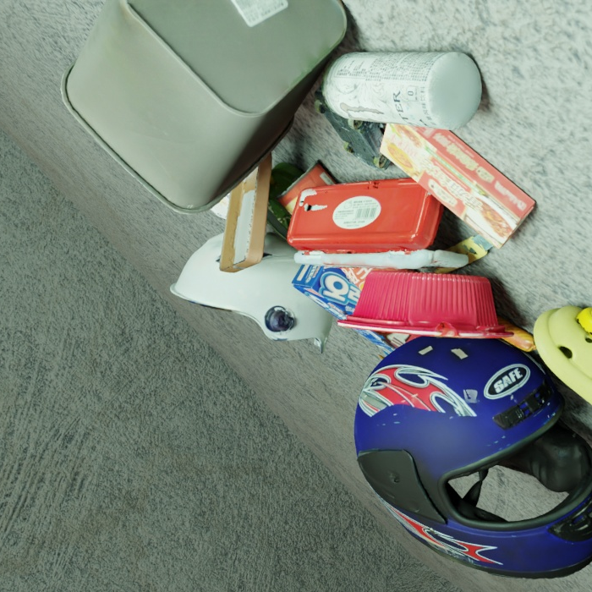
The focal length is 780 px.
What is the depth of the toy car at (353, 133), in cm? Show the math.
Edges: (315, 91), (387, 167)
True size: about 10.4 cm
Apparent size = sqrt((387 - 315)^2 + (167 - 91)^2) = 105 px
Depth = focal length * true size / apparent size = 780 * 10.4 / 105 = 77.3 cm
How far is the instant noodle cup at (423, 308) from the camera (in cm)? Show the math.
Edges: (338, 323), (508, 334)
True size: about 18.6 cm
Apparent size = sqrt((508 - 338)^2 + (334 - 323)^2) = 170 px
Depth = focal length * true size / apparent size = 780 * 18.6 / 170 = 85.3 cm
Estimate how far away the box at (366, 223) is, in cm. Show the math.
Edges: (294, 257), (468, 258)
True size: about 19.0 cm
Apparent size = sqrt((468 - 294)^2 + (258 - 257)^2) = 174 px
Depth = focal length * true size / apparent size = 780 * 19.0 / 174 = 85.2 cm
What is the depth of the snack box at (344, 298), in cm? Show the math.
Edges: (303, 265), (407, 342)
True size: about 17.6 cm
Apparent size = sqrt((407 - 303)^2 + (342 - 265)^2) = 129 px
Depth = focal length * true size / apparent size = 780 * 17.6 / 129 = 106.4 cm
